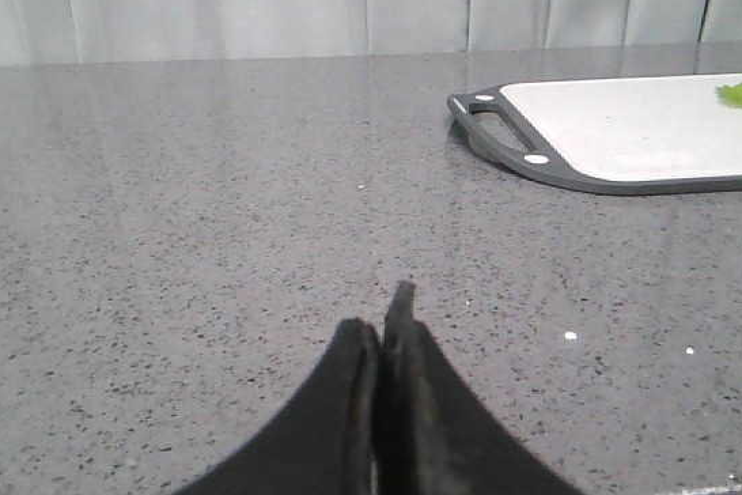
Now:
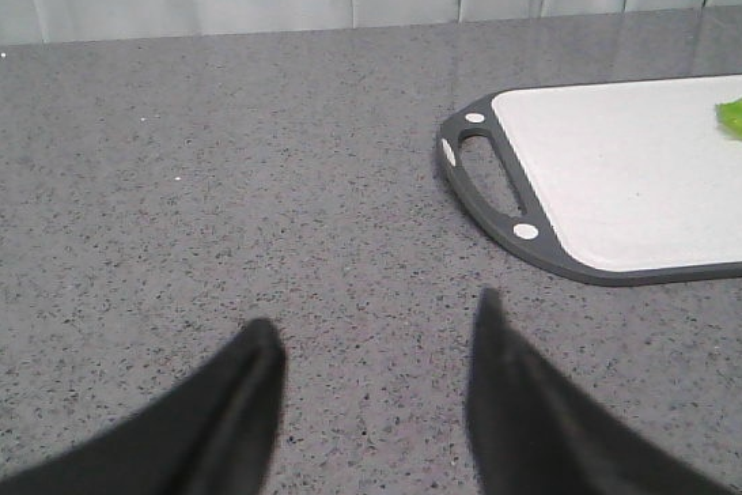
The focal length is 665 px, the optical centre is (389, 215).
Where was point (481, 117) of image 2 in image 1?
[490, 97]
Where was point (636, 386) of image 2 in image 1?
[653, 255]
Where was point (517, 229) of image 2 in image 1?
[527, 157]
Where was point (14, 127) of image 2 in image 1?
[45, 109]
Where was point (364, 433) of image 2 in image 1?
[376, 283]
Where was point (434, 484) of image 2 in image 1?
[447, 315]
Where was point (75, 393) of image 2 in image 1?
[86, 259]
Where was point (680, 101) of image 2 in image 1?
[681, 88]
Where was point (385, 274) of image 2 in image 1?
[397, 189]
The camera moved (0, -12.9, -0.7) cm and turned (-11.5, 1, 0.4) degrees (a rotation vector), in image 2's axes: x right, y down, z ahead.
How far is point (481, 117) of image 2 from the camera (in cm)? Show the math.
In image 1: (490, 97)
Lens distortion: small
With the camera's turn undone = (490, 97) rotated by (11.5, -1, -0.4) degrees = (482, -48)
Disparity in y = -48 - 117 = -165 px
Pixels from centre = -48 - 215 = -263 px
Depth = (focal length * move down - pixels from centre * move ahead) / disparity = (665 * (-12.9) - (-263) * (-0.7)) / (-165) = (-8578.5 - 184.1) / (-165) = -8762.6 / (-165) = 53.1 cm
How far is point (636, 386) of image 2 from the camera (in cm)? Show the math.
In image 1: (653, 255)
Lens distortion: small
With the camera's turn undone = (653, 255) rotated by (11.5, -1, -0.4) degrees = (642, 119)
Disparity in y = 119 - 386 = -267 px
Pixels from centre = 119 - 215 = -96 px
Depth = (focal length * move down - pixels from centre * move ahead) / disparity = (665 * (-12.9) - (-96) * (-0.7)) / (-267) = (-8578.5 - 67.2) / (-267) = -8645.7 / (-267) = 32.4 cm
